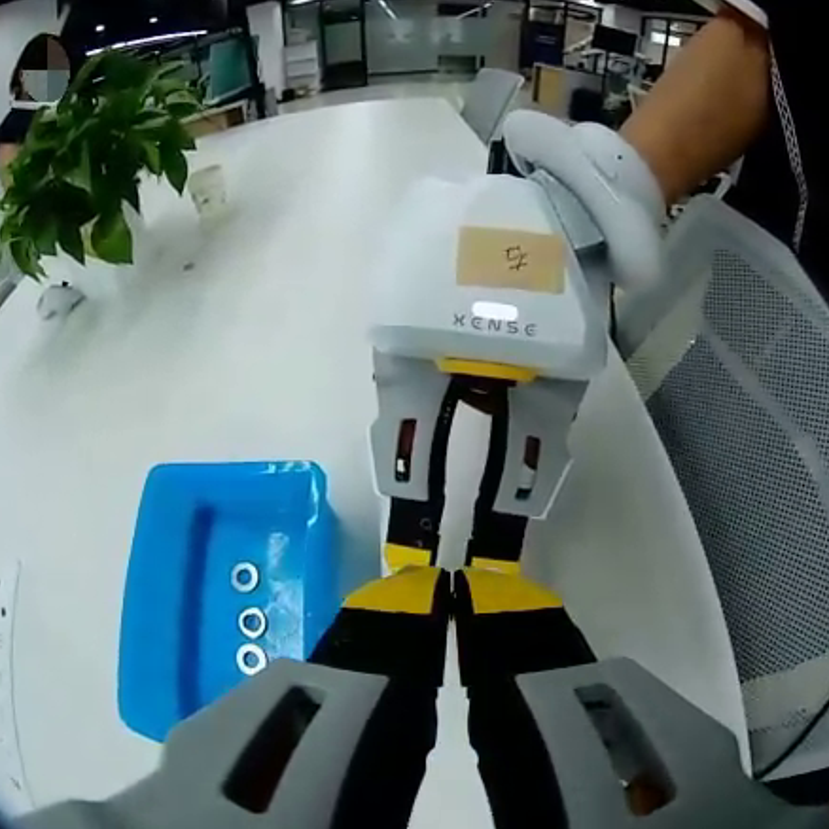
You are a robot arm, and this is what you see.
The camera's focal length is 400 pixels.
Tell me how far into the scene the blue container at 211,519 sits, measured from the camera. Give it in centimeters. 22.9 cm
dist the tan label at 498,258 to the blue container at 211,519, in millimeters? 253 mm
